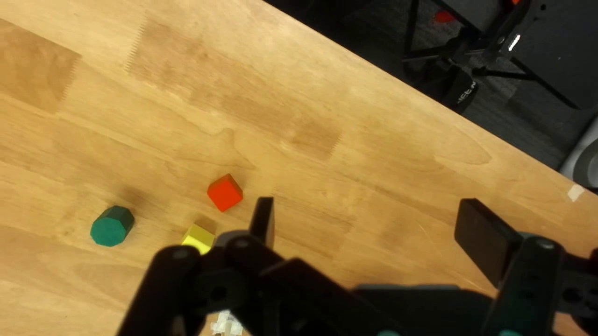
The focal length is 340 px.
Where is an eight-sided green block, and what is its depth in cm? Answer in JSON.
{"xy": [113, 224], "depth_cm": 40.2}
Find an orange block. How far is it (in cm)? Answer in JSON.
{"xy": [225, 192], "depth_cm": 42.5}
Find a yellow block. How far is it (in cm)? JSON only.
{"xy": [196, 236], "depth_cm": 44.1}
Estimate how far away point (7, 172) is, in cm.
40.3
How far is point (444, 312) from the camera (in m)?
0.09
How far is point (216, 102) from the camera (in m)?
0.42
